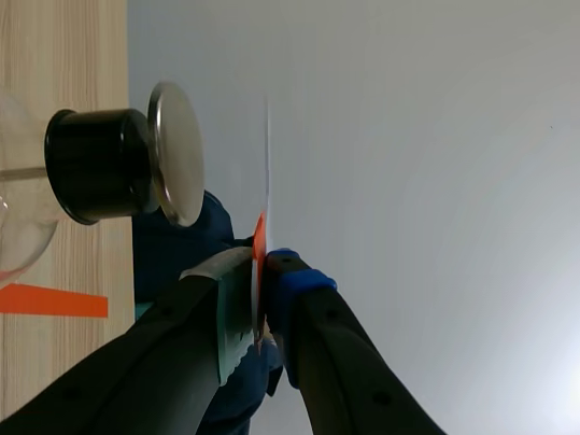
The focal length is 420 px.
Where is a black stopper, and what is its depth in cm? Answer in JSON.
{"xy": [95, 151], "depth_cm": 12.9}
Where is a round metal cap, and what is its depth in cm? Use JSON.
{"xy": [177, 154], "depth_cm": 13.9}
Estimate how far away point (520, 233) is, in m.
1.024
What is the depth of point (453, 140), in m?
0.897
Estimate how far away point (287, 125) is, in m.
0.865
